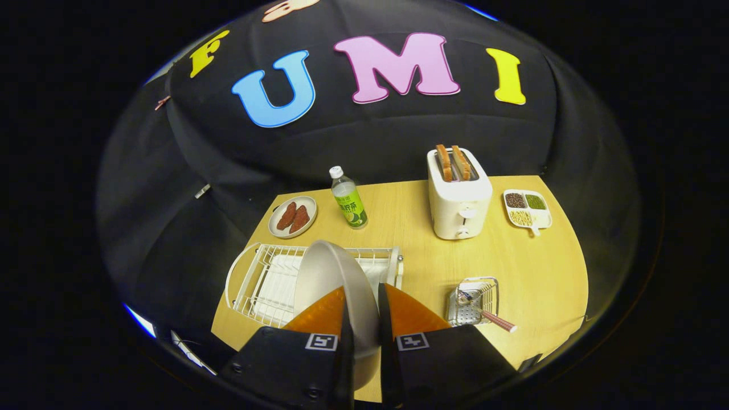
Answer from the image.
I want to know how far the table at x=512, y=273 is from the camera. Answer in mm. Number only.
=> 313
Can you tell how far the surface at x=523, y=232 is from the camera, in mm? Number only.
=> 373
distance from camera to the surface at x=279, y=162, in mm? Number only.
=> 680
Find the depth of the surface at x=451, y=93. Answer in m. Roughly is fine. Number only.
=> 0.43
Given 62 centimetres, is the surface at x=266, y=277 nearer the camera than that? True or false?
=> True.
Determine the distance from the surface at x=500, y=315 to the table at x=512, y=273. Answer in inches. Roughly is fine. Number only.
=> 5
